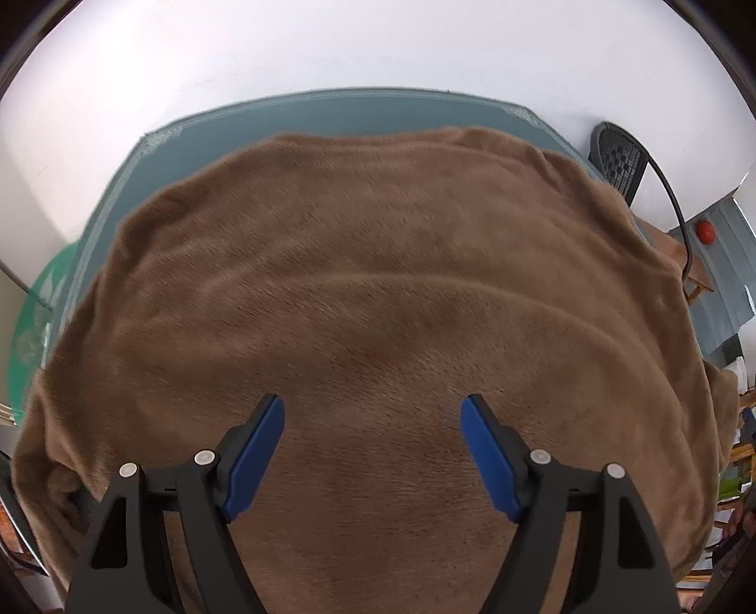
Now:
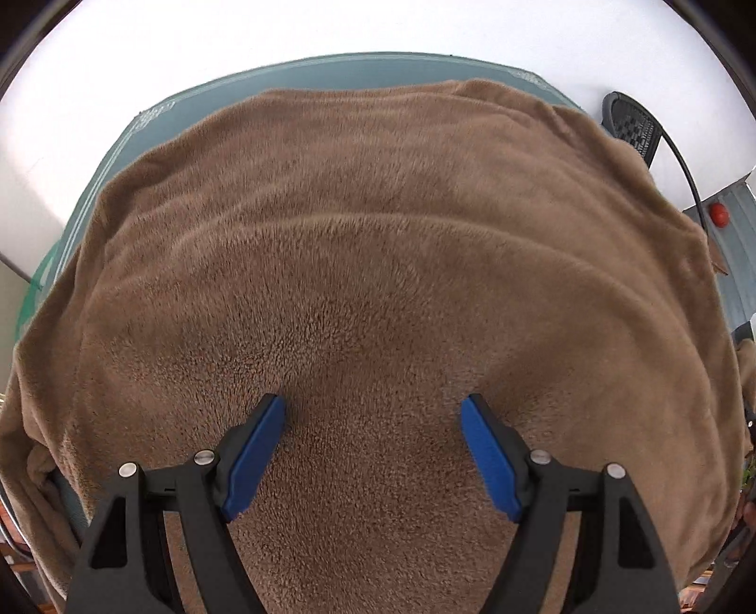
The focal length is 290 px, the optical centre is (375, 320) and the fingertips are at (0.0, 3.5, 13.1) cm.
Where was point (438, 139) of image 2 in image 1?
[438, 194]
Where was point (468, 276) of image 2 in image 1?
[463, 329]
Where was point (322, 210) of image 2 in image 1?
[339, 268]
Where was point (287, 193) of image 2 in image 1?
[307, 248]
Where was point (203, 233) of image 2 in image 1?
[231, 280]
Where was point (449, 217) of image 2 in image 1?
[448, 276]
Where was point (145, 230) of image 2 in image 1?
[169, 270]
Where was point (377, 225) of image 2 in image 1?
[388, 288]
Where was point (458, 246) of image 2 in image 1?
[456, 304]
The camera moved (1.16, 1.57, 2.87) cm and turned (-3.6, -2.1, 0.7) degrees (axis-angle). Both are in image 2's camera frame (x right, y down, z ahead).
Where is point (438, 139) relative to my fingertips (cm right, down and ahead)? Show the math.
Same point in image 1: (438, 194)
Lens distortion: too large to triangulate
Depth: about 17.3 cm
Right of the camera: about 4.5 cm
Down from the camera: about -12.8 cm
Offset = (right, down, depth) - fingertips = (4.5, -12.8, 17.3) - (0.0, 3.5, 13.1) = (4.5, -16.3, 4.2) cm
Between the fingers? no
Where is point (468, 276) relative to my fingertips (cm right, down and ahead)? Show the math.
Same point in image 1: (463, 329)
Lens distortion: small
Without the rotation = (463, 329) rotated by (3.6, 2.1, -0.7) degrees = (475, 310)
Parallax in y = 310 - 276 = 34 px
Pixels from centre = 310 - 320 = -10 px
Depth = (focal length * move down - pixels from centre * move ahead) / parallax = (290 * 1.57 - (-10) * 2.87) / 34 = (455.3 - (-28.7)) / 34 = 484 / 34 = 14.2 cm
Right of the camera: about 4.7 cm
Down from the camera: about -2.3 cm
Offset = (right, down, depth) - fingertips = (4.7, -2.3, 14.2) - (0.0, 3.5, 13.1) = (4.7, -5.8, 1.1) cm
Between the fingers? no
